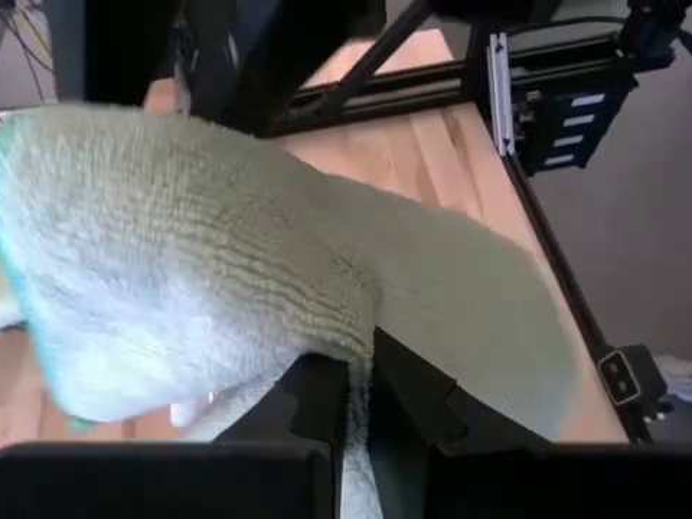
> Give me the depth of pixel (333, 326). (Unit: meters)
around 0.089 meters
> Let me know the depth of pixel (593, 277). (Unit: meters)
around 1.539 meters
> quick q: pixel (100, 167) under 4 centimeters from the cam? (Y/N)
N
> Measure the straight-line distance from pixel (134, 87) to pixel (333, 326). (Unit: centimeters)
around 9.6 centimeters
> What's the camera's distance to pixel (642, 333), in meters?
around 1.444 meters
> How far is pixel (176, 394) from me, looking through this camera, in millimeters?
around 101 millimeters
